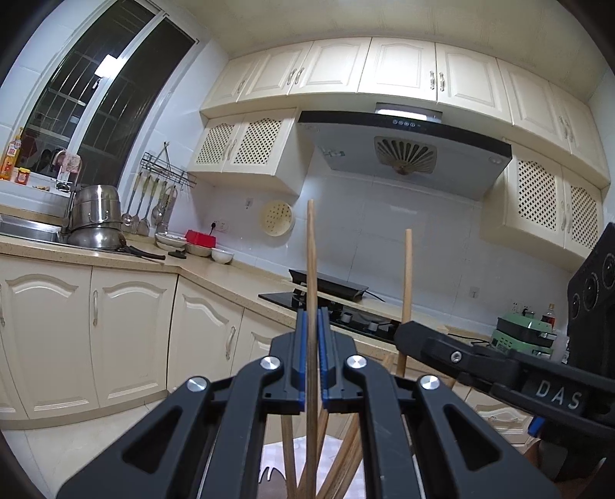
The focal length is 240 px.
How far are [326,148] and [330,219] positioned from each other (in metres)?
0.407

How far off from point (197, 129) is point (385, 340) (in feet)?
5.669

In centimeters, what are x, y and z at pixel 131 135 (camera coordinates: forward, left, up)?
(101.6, 111.5, 76.2)

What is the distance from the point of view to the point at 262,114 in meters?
1.228

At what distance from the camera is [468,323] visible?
39.75 inches

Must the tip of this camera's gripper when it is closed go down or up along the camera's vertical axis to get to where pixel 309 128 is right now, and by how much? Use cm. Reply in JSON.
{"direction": "up", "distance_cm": 60.5}

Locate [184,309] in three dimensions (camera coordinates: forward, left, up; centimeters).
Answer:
(93.1, 55.8, -23.6)

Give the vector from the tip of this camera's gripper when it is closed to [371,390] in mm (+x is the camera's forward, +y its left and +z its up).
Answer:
(-66, -20, -8)

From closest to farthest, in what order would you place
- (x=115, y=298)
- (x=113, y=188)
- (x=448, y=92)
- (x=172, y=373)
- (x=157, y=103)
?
(x=115, y=298) → (x=448, y=92) → (x=113, y=188) → (x=172, y=373) → (x=157, y=103)

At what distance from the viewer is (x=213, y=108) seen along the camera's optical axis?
1277mm

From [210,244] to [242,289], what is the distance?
2.509ft

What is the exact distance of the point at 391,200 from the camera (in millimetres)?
1233

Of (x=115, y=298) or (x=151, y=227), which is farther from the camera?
(x=151, y=227)

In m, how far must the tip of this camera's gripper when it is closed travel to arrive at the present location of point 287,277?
1.276

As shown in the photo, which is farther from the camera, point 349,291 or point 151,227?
point 151,227

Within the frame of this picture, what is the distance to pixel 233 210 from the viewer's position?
161.6cm

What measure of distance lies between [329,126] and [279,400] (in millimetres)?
1011

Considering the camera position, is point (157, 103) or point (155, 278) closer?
point (155, 278)

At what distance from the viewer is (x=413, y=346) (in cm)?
10.9

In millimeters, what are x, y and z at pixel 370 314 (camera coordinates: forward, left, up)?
(890, -236, -227)

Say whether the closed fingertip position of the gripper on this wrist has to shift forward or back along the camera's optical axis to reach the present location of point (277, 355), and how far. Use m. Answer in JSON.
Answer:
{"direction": "back", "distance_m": 0.043}

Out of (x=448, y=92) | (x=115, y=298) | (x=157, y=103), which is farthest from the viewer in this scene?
(x=157, y=103)

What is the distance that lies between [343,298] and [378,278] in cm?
45.4

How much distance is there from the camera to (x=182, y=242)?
133.6cm

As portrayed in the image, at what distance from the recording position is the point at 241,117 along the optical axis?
1297 mm

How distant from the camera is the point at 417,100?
0.802 metres

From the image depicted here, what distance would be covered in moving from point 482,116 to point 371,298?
1.057 meters
